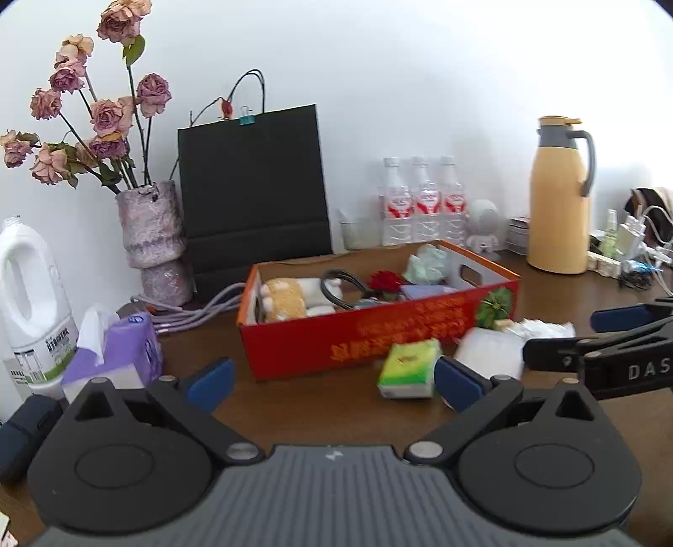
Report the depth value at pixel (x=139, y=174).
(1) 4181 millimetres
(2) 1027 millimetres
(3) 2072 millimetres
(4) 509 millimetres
4
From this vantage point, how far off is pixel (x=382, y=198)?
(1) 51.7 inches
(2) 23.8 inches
2
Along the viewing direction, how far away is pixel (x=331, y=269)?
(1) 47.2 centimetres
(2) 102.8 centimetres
1
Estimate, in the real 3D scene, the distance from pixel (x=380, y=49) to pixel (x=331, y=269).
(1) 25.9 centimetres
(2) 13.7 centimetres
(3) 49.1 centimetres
3
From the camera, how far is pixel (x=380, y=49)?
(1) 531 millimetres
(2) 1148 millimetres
1
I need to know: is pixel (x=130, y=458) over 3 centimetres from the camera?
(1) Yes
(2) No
1
